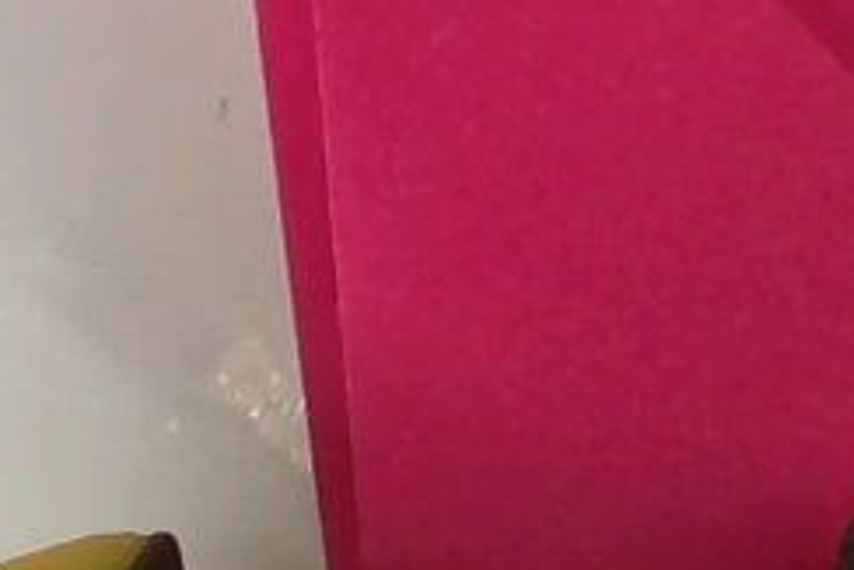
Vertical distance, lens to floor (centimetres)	12
